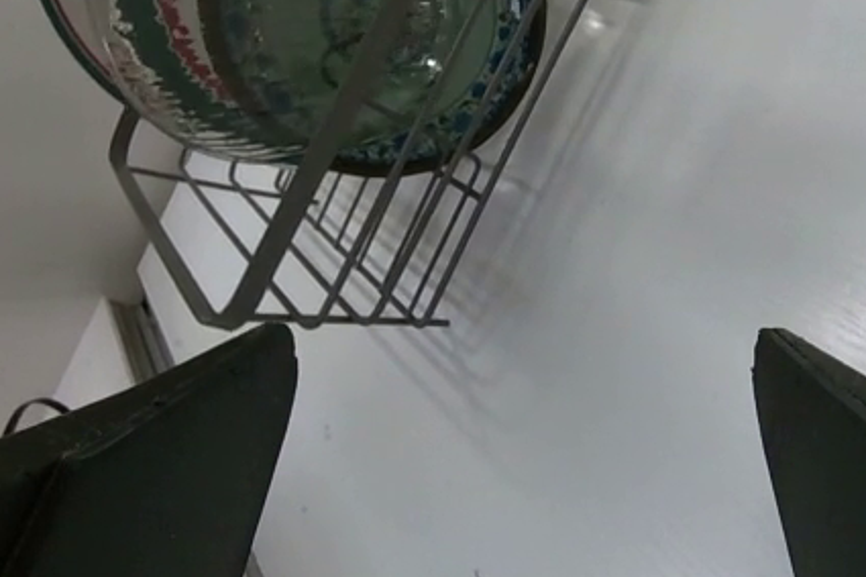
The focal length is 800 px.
> what sideways move puts the gripper in line with the teal plate at (475, 3)? A rough figure will do.
I'd say 3 cm to the left.
> How much more must the gripper move forward for its fingers to be level with the teal plate at (475, 3)? A rough figure will do.
That'd be 24 cm.
